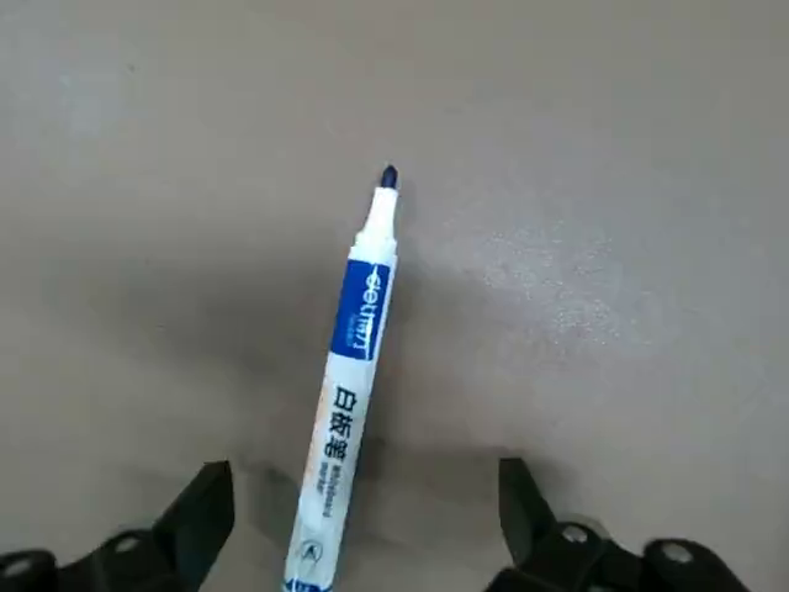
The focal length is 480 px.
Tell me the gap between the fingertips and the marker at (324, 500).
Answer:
About 20 mm
